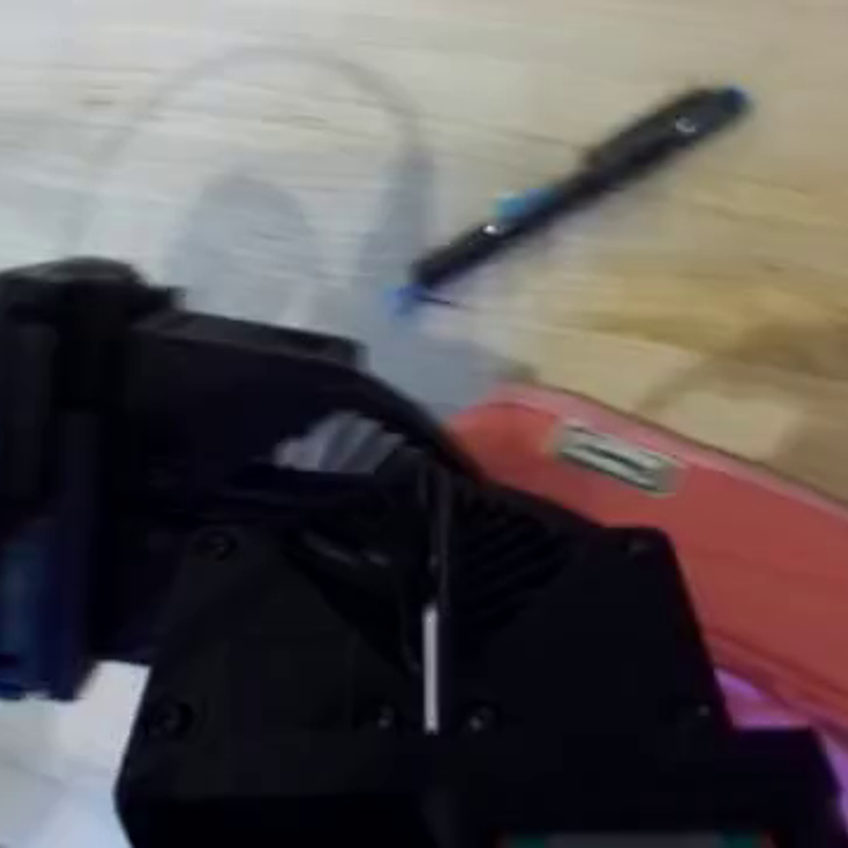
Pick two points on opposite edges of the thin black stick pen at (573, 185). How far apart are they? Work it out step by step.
Real size ~ 12.6 cm
Edges: (412, 278), (739, 90)
Size in pixels = sqrt((739 - 412)**2 + (278 - 90)**2) = 377 px
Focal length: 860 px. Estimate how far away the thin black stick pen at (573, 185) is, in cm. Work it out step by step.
Depth = focal length * real size / size in pixels = 860 * 12.6 / 377 = 28.7 cm
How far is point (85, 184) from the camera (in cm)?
37.9
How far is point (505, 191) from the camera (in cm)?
31.7
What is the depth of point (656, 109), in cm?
29.6
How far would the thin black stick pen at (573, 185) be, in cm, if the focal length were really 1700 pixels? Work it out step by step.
Depth = focal length * real size / size in pixels = 1700 * 12.6 / 377 = 56.8 cm
